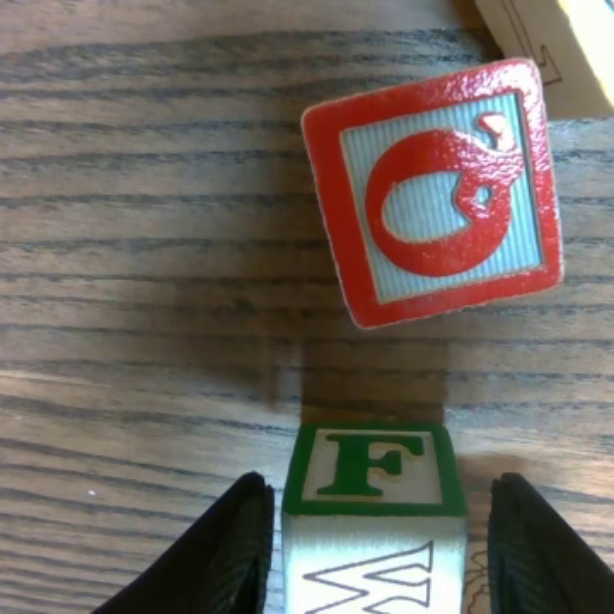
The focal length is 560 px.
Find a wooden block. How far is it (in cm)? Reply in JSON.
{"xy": [374, 519], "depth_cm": 8.1}
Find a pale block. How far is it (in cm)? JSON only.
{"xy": [613, 48], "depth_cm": 6.5}
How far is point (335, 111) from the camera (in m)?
0.07
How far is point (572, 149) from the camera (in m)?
0.10
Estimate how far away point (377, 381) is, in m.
0.11
